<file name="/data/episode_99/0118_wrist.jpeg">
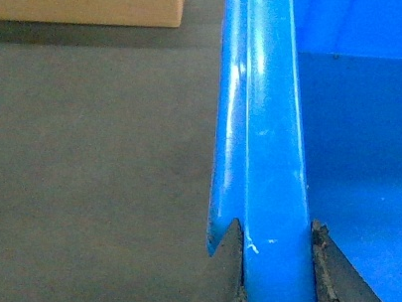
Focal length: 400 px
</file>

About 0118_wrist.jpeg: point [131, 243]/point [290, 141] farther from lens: point [131, 243]
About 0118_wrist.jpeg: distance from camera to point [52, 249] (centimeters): 47.6
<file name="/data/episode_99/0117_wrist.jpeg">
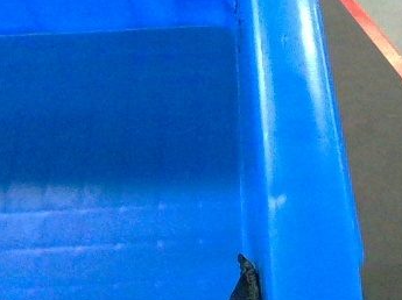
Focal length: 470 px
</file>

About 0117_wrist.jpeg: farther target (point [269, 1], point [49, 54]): point [49, 54]
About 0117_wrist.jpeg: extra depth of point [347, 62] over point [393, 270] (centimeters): 35.2
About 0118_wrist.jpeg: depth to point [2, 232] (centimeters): 49.8
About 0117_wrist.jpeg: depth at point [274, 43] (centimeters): 9.7
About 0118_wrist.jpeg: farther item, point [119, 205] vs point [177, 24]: point [177, 24]
